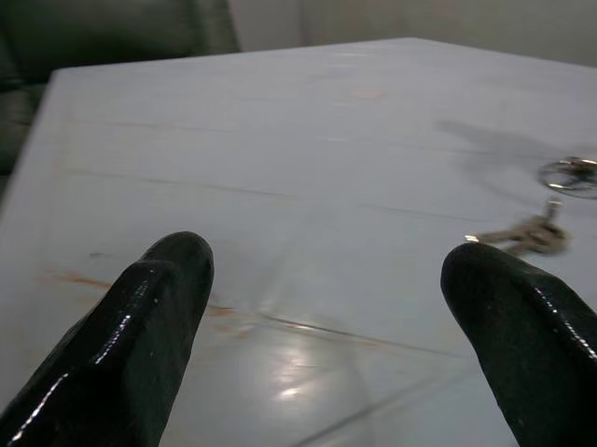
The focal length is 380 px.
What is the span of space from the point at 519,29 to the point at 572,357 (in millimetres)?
1034

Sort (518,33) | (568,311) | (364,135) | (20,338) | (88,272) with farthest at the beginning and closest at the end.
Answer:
(518,33)
(364,135)
(88,272)
(20,338)
(568,311)

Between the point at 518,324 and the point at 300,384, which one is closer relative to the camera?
the point at 518,324

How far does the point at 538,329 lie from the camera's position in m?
0.067

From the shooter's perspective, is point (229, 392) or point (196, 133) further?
point (196, 133)

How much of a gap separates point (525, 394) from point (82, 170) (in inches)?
13.86

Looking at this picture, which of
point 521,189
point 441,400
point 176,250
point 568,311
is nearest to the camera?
point 568,311

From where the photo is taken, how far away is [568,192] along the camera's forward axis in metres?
0.266

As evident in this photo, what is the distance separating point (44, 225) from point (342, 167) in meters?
0.221

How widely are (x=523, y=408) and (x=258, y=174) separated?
0.849ft

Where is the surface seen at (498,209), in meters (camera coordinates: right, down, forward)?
(0.128, -0.008, 0.252)

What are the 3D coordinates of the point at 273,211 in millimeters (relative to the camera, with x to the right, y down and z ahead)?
(-21, -6, 259)

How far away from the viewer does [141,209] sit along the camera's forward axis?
0.873ft

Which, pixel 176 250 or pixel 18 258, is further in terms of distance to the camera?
pixel 18 258

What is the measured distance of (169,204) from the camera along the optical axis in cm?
27.1

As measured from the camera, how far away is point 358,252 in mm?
219

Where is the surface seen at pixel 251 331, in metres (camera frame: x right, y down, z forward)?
(-0.025, 0.051, 0.174)

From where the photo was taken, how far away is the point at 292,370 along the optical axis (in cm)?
15.7

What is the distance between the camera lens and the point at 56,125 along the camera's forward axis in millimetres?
426

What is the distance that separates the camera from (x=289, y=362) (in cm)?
16.0

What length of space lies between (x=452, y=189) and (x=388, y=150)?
81mm

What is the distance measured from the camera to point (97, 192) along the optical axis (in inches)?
11.44

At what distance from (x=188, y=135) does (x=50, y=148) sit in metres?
0.134
